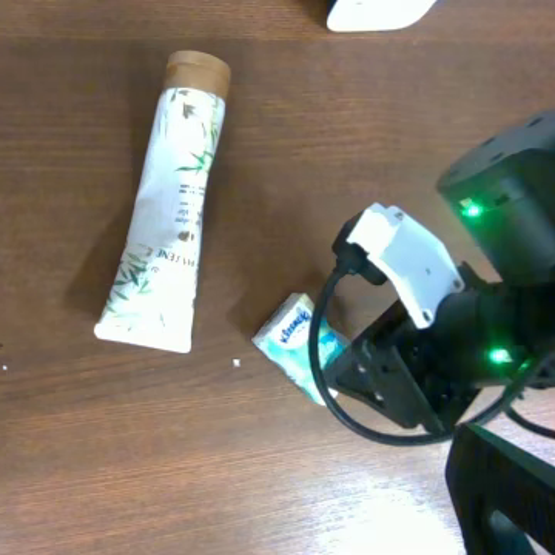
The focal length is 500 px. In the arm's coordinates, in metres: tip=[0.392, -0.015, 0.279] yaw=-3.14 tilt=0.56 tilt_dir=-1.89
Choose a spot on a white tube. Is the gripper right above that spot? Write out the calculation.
White tube: pixel (147, 318)
Where the gripper would land: (128, 350)
Offset right in the image ≈ 0.011 m
Offset up in the image ≈ 0.025 m
Image right, in the arm's axes = (cos(yaw), sin(yaw)) = (cos(-3.14), sin(-3.14)) = (-1.000, -0.002)
Image up, in the arm's axes = (-sin(yaw), cos(yaw)) = (0.002, -1.000)
Move = offset right · image right + offset up · image up = 0.011 · (-1.000, -0.002) + 0.025 · (0.002, -1.000) = (-0.011, -0.025) m
Target = tip + move = (0.392, -0.015) + (-0.011, -0.025) = (0.381, -0.040) m
Length of the move = √((-0.011)² + (-0.025)²) = 0.027 m
Lined up (within 0.02 m)? 0.027 ≥ 0.02, so no
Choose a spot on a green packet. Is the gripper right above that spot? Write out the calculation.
Green packet: pixel (281, 339)
Where the gripper would land: (128, 350)
Offset right in the image ≈ 0.111 m
Offset up in the image ≈ 0.010 m
Image right, in the arm's axes = (cos(yaw), sin(yaw)) = (cos(-3.14), sin(-3.14)) = (-1.000, -0.002)
Image up, in the arm's axes = (-sin(yaw), cos(yaw)) = (0.002, -1.000)
Move = offset right · image right + offset up · image up = 0.111 · (-1.000, -0.002) + 0.010 · (0.002, -1.000) = (-0.111, -0.010) m
Target = tip + move = (0.392, -0.015) + (-0.111, -0.010) = (0.281, -0.025) m
Length of the move = √((-0.111)² + (-0.010)²) = 0.111 m
Lined up (within 0.02 m)? 0.111 ≥ 0.02, so no
